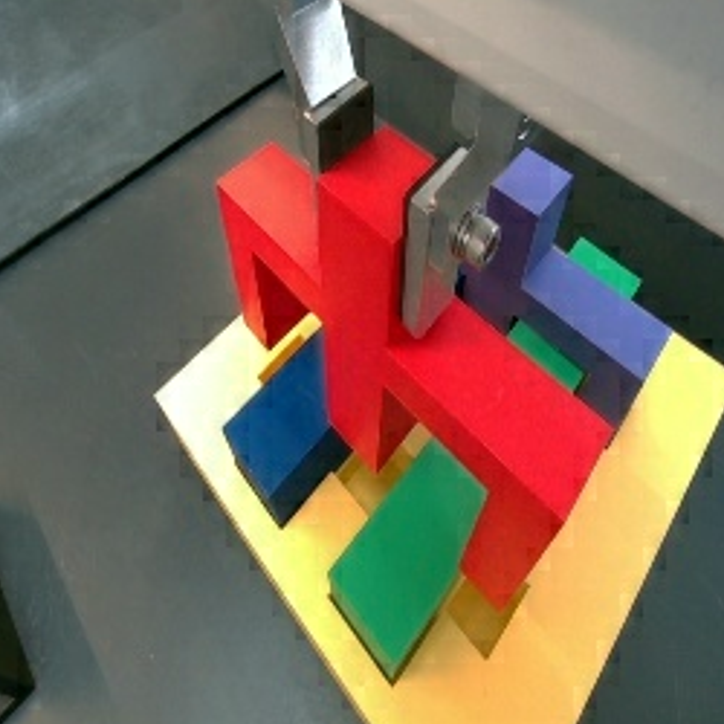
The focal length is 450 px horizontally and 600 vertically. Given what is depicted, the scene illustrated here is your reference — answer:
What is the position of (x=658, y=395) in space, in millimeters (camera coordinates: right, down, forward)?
(159, 13, 242)

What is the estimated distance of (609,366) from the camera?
206mm

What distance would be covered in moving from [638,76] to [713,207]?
0.68 inches

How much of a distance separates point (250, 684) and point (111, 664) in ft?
0.256

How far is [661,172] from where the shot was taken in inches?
2.57

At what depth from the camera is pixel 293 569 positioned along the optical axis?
8.22 inches

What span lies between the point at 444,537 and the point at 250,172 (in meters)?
0.138

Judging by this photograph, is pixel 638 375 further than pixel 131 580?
No

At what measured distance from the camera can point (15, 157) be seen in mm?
381

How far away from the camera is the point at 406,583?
0.179m

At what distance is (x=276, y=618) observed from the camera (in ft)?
0.822

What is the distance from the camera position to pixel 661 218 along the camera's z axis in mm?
301

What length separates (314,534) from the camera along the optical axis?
8.49 inches

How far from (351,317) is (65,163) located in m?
0.380

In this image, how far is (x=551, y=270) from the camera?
0.227 meters

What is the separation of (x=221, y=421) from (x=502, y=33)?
0.209m

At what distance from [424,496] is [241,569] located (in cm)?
12.9

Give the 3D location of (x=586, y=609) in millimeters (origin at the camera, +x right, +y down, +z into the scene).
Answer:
(97, 81, 196)

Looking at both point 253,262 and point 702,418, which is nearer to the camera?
point 253,262

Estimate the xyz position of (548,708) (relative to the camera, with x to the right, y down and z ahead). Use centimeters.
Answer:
(7.5, 10.4, 18.0)

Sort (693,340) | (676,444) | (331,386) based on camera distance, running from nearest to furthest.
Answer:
1. (331,386)
2. (676,444)
3. (693,340)

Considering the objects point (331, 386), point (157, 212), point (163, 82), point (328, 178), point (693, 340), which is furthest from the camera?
point (163, 82)
